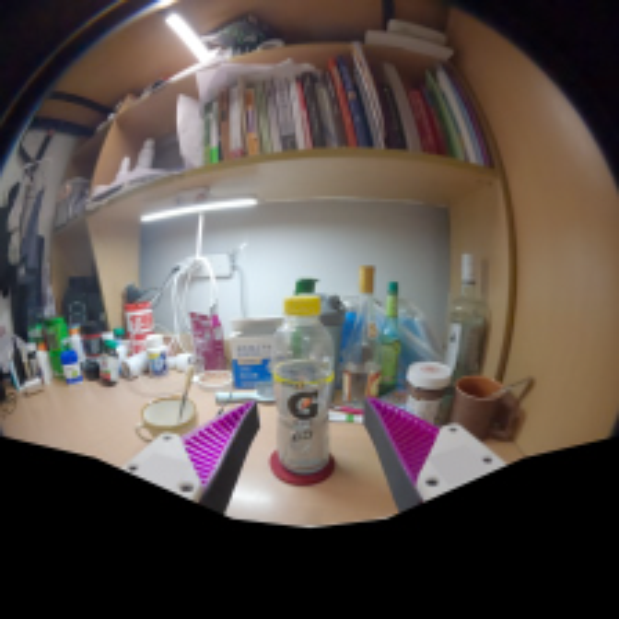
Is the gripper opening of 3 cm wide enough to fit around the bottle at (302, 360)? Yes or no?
no
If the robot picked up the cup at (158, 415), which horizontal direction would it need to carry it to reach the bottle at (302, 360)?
right
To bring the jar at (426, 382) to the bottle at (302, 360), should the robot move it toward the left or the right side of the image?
left
